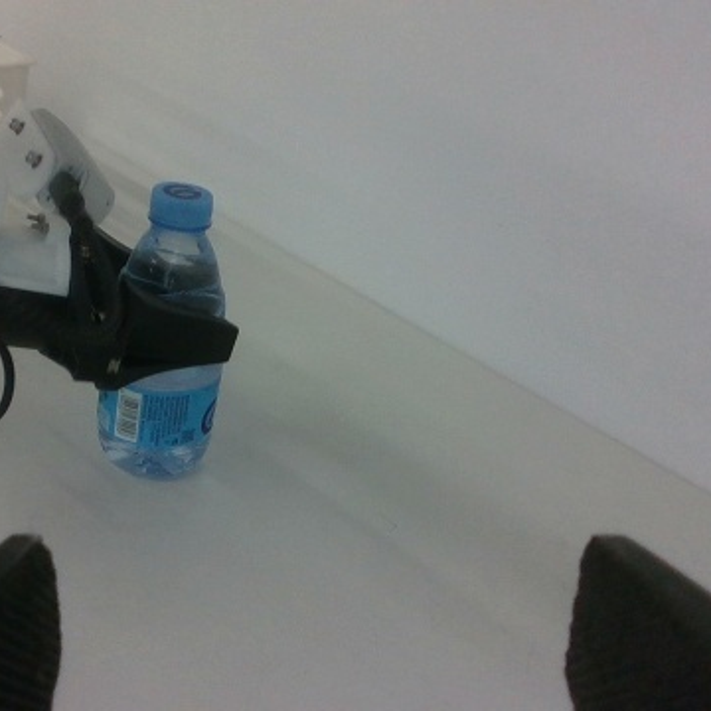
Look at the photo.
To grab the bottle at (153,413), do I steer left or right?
The bottle at (153,413)? left.
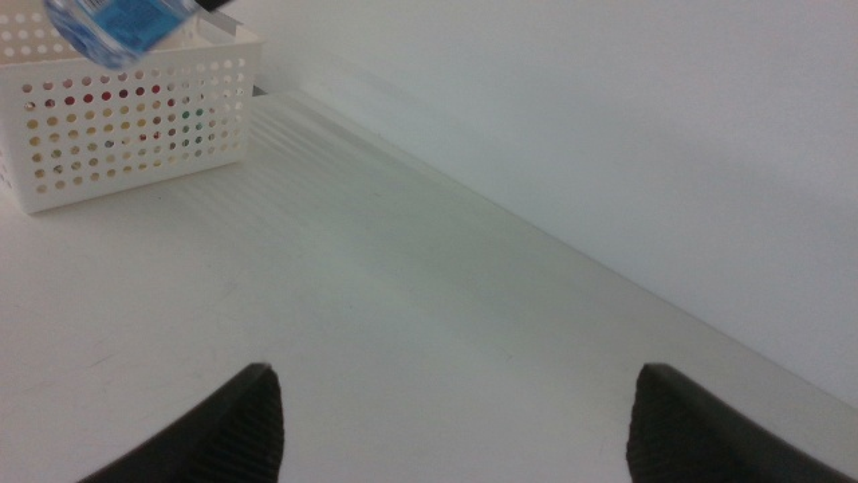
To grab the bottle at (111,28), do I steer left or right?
The bottle at (111,28)? left.
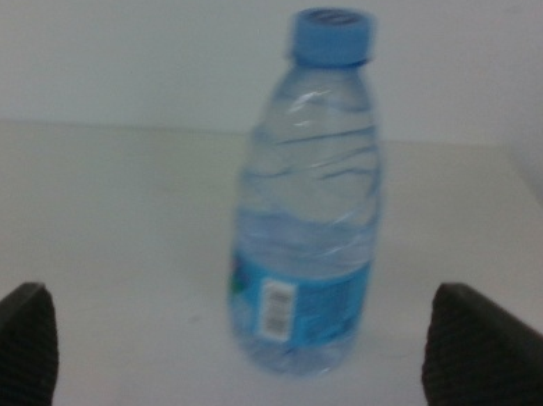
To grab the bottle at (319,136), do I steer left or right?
The bottle at (319,136)? right.
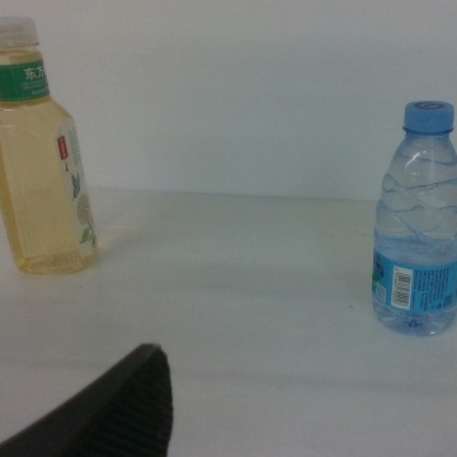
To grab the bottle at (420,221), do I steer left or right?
The bottle at (420,221)? right.
